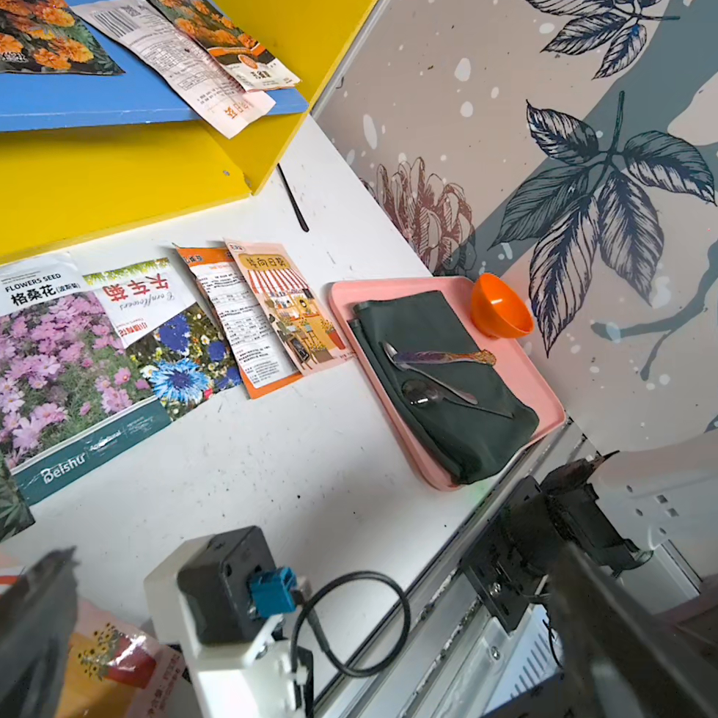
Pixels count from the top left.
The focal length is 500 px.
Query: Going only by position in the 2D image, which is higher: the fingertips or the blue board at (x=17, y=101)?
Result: In the 2D image, the blue board at (x=17, y=101) appears higher than the fingertips.
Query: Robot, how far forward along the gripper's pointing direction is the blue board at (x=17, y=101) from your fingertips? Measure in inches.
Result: Approx. 10.7 in.
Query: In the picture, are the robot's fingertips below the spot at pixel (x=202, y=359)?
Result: Yes.
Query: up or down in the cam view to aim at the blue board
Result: Up, in the camera frame.
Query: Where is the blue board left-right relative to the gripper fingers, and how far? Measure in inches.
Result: 7.5 in left, roughly.
